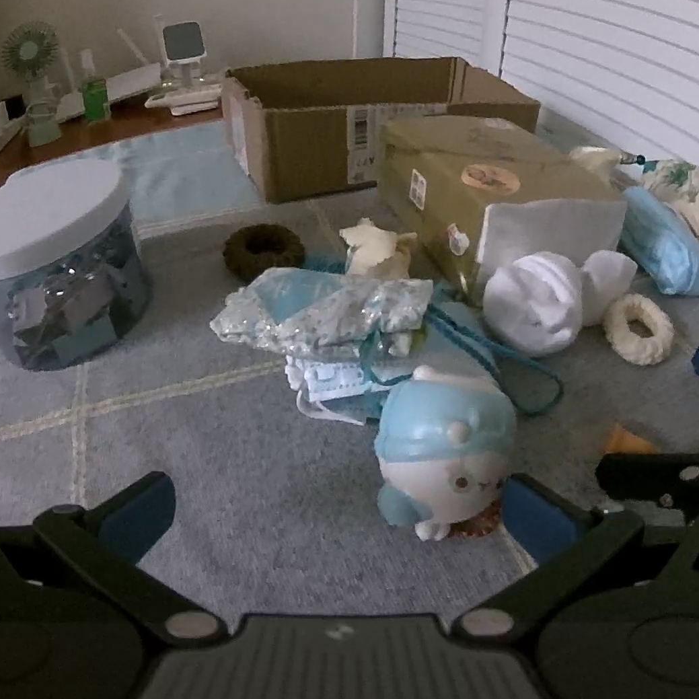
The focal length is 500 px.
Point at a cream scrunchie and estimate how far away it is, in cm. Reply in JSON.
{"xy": [642, 351], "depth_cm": 21.1}
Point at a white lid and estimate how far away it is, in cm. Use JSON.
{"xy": [48, 211], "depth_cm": 19.5}
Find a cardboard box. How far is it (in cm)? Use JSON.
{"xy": [488, 193], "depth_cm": 21.5}
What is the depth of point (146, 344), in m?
0.232
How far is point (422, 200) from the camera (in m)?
0.267
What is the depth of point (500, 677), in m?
0.048
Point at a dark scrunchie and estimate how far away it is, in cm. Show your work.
Pixel: (253, 247)
Edges: (224, 262), (298, 238)
Span in pixels = √((298 - 224)² + (262 - 238)²) = 78 px
True span ≈ 4.3 cm
Distance from the camera = focal length · true span / span in pixels = 500 · 4.3 / 78 = 27.6 cm
